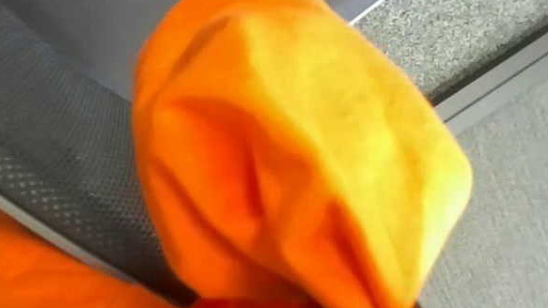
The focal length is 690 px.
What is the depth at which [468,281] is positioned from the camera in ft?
5.669

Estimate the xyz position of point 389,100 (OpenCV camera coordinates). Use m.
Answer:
(0.025, -0.011, 0.152)

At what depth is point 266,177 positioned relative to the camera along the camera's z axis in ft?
0.461

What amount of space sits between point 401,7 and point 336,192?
58.85 inches

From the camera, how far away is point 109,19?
60.5cm

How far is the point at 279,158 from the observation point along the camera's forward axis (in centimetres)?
13.8

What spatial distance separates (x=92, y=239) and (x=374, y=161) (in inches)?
3.10

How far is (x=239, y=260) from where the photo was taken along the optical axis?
148 mm

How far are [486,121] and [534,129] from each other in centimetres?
14.5

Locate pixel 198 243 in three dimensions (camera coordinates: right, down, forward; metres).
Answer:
(-0.016, 0.020, 0.148)

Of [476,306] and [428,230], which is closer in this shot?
[428,230]

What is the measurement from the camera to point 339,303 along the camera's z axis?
0.134 meters

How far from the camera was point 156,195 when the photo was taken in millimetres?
149

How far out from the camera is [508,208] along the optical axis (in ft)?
5.735

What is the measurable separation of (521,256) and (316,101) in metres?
1.773

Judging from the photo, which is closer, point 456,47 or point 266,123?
point 266,123

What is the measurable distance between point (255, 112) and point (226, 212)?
0.022 metres

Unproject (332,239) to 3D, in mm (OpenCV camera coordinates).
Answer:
(12, 17, 137)

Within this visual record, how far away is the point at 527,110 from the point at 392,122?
1.693 meters

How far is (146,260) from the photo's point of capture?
179mm

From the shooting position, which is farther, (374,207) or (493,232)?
(493,232)
